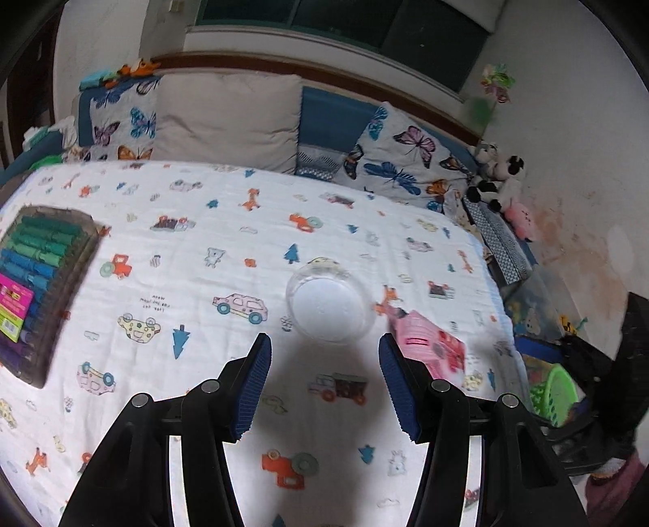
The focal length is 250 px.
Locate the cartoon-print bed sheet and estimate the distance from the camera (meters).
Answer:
(195,259), 0.248 meters

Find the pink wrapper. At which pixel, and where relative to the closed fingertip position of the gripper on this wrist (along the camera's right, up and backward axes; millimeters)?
(430, 349), offset (100, -34, -81)

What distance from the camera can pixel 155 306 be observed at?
202 millimetres

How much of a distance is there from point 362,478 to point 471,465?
141 mm

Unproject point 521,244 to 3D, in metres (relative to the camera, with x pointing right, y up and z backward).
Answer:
(0.923, 0.146, -0.888)

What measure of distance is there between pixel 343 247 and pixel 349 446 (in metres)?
0.235

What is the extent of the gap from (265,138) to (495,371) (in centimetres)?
96.3

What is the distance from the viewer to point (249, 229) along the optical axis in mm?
296

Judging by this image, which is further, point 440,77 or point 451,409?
point 440,77

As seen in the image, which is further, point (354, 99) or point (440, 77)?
point (440, 77)

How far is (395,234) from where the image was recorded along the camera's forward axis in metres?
0.380

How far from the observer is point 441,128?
47.08 inches

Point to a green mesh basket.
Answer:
(554, 389)

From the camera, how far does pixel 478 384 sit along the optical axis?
252mm

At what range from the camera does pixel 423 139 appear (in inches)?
35.91

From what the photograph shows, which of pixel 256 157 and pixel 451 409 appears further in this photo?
pixel 256 157

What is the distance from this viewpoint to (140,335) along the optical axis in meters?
0.182

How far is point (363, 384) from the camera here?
220 mm

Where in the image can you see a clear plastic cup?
[327, 303]

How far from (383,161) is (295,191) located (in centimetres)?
72.9

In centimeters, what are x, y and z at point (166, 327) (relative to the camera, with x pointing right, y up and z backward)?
(-14.6, -4.8, -19.5)
